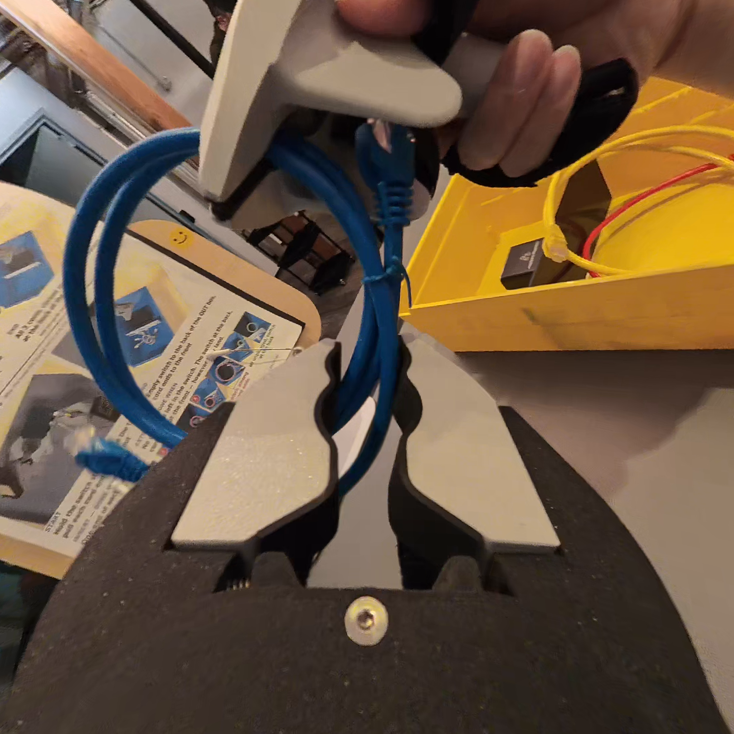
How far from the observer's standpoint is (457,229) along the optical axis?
0.439 metres

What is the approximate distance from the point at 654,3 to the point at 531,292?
15.5 centimetres

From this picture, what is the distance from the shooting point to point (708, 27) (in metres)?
0.125

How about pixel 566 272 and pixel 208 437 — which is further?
pixel 566 272

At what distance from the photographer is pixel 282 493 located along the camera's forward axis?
0.071m

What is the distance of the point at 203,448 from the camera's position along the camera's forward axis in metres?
0.081

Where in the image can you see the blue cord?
[91, 307]

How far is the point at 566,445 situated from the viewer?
0.938ft

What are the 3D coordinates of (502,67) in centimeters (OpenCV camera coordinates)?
(4.5, -9.9, 11.9)

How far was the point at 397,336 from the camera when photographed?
11.4 cm

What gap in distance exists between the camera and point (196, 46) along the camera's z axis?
444.9cm

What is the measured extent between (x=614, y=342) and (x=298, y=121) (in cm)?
28.0

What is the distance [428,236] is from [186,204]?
4.176 m

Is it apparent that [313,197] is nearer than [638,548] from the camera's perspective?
No

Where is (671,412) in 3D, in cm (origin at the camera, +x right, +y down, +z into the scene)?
(20.9, 3.1, 24.7)

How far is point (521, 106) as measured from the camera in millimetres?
124

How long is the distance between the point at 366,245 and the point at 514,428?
2.53 inches
